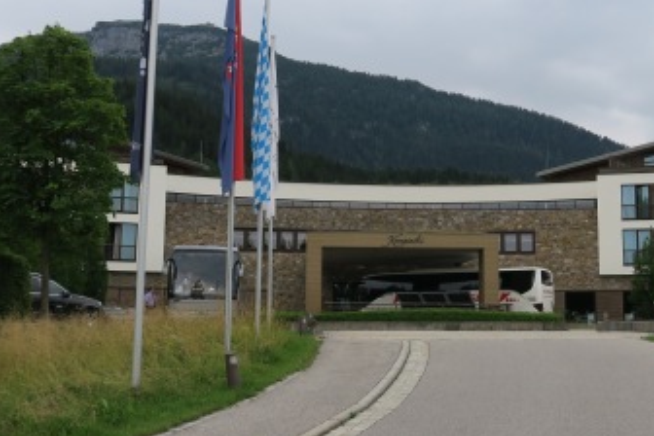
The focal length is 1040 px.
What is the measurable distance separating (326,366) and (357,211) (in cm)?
5093

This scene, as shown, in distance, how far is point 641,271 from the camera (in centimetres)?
6117

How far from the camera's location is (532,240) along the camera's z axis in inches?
2631

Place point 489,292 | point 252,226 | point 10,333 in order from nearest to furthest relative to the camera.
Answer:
point 10,333 < point 489,292 < point 252,226

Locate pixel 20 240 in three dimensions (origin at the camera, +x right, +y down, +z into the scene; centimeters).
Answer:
(-839, 61, 2934)

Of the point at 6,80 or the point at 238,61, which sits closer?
the point at 238,61

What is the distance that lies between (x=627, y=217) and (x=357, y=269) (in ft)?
59.4

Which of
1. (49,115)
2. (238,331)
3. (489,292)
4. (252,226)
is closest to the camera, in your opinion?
(238,331)

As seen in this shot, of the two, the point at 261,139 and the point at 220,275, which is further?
the point at 220,275

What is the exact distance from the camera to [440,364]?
60.7 feet

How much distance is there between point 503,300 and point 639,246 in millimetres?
14651

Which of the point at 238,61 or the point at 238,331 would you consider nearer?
the point at 238,61

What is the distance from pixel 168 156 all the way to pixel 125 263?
740 cm

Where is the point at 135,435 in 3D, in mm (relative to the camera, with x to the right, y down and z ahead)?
(-1971, 2245, 10966)

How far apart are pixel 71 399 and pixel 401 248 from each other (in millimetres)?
43783

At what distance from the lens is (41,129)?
28001mm

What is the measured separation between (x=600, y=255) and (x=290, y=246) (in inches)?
780

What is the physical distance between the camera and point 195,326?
62.1ft

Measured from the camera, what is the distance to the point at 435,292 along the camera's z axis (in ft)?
195

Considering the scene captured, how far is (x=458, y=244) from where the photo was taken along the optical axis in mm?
55096

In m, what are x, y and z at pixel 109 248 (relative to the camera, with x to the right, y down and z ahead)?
(-13.48, 1.87, 66.16)

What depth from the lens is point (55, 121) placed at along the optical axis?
1097 inches

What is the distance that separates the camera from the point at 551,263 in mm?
66179
